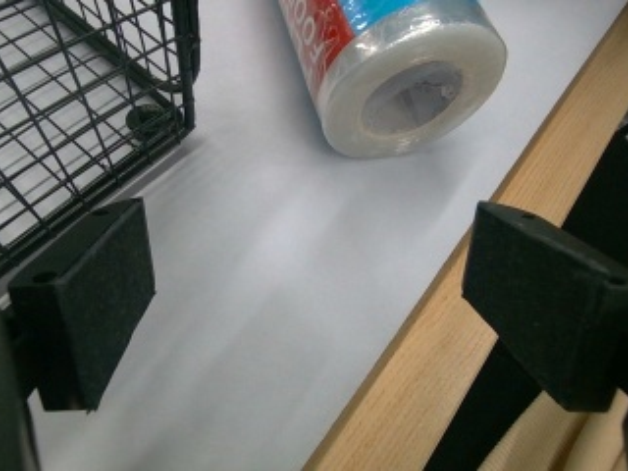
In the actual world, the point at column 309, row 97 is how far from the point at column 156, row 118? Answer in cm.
Approx. 6.6 cm.
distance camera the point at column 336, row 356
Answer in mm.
Approx. 138 mm.
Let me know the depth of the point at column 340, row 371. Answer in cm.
Approx. 13.7 cm.
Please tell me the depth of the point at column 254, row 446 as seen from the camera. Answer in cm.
Approx. 12.2 cm.
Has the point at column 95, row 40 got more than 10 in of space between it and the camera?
No.
